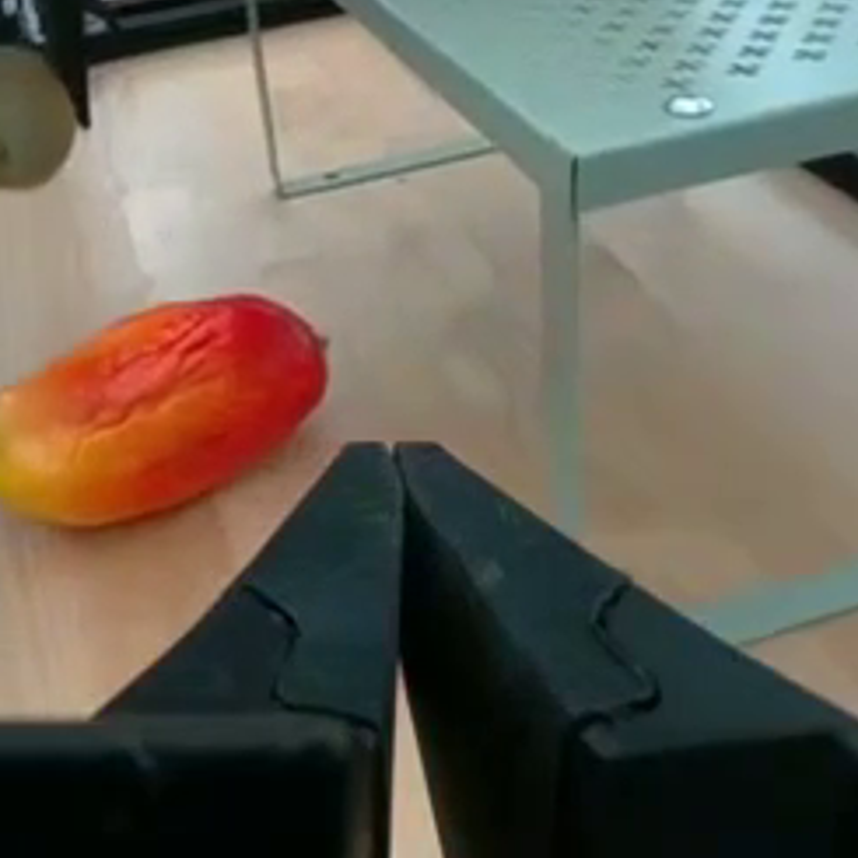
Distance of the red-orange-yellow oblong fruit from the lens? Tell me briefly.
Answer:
35.4 centimeters from the camera.
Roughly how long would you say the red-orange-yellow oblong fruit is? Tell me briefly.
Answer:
Around 11.4 centimeters, longest side.
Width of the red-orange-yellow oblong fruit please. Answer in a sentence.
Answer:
It measures about 6.3 centimeters.
